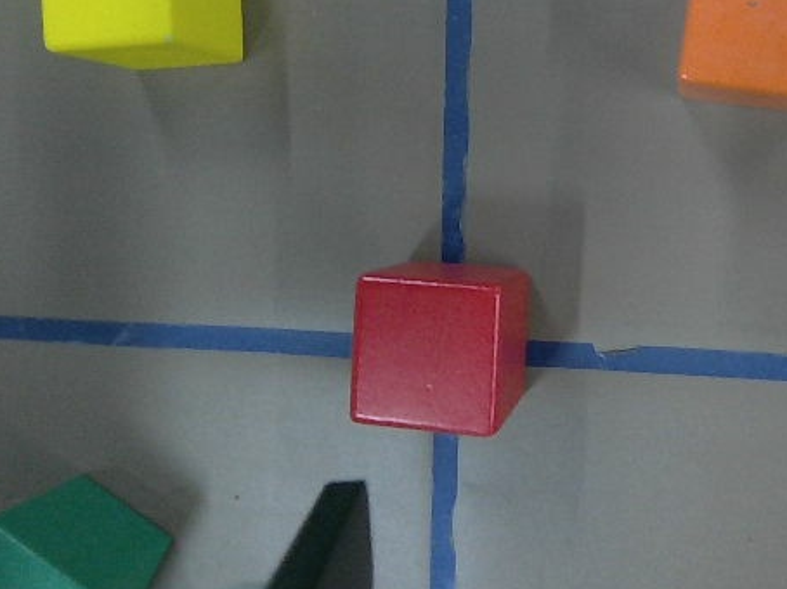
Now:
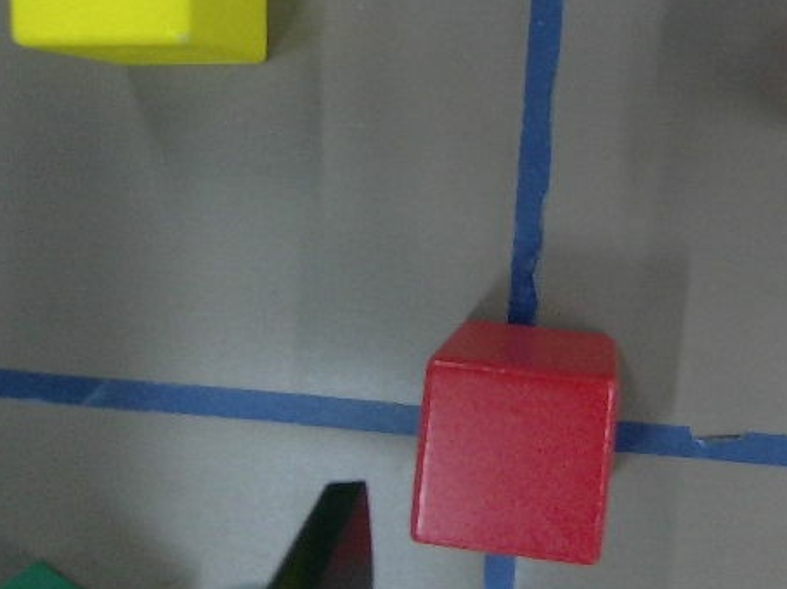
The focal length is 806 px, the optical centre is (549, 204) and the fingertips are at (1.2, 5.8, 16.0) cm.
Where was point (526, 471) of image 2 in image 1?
[440, 363]
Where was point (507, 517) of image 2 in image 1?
[426, 399]
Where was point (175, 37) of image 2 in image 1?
[162, 39]
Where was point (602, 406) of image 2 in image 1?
[493, 308]
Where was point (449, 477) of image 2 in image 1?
[379, 369]
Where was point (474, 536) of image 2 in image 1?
[401, 415]
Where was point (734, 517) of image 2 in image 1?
[633, 418]
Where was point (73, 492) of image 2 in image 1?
[105, 417]
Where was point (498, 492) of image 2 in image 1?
[419, 380]
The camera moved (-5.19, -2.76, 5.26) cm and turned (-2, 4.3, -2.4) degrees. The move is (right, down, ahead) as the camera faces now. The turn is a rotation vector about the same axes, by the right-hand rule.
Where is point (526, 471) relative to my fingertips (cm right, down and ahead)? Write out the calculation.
In image 1: (440, 363)
Lens distortion: small
Without the rotation = (440, 363) rotated by (2, -4.3, 2.4) degrees = (372, 330)
Parallax in x = 372 - 526 = -154 px
Pixels from centre = 372 - 549 = -177 px
Depth = (focal length * move right - pixels from centre * move ahead) / parallax = (806 * (-5.19) - (-177) * 5.26) / (-154) = (-4183.14 - (-931.02)) / (-154) = -3252.12 / (-154) = 21.1 cm
Right of the camera = (x - centre x) * depth / focal length = (526 - 549) * 21.1 / 806 = -0.6 cm
Down from the camera = (y - centre y) * depth / focal length = (471 - 204) * 21.1 / 806 = 7.0 cm
Offset = (right, down, depth) - fingertips = (-0.6, 7.0, 21.1) - (1.2, 5.8, 16.0) = (-1.8, 1.2, 5.1) cm
Between the fingers? no
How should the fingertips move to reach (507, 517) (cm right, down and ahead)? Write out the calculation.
In image 1: (426, 399)
Lens distortion: small
Without the rotation = (426, 399) rotated by (2, -4.3, 2.4) degrees = (357, 365)
Parallax in y = 365 - 517 = -152 px
Pixels from centre = 365 - 204 = 161 px
Depth = (focal length * move down - pixels from centre * move ahead) / parallax = (806 * (-2.76) - 161 * 5.26) / (-152) = (-2224.56 - 846.86) / (-152) = -3071.42 / (-152) = 20.2 cm
Right of the camera = (x - centre x) * depth / focal length = (507 - 549) * 20.2 / 806 = -1.1 cm
Down from the camera = (y - centre y) * depth / focal length = (517 - 204) * 20.2 / 806 = 7.8 cm
Offset = (right, down, depth) - fingertips = (-1.1, 7.8, 20.2) - (1.2, 5.8, 16.0) = (-2.3, 2.0, 4.2) cm
Between the fingers? no
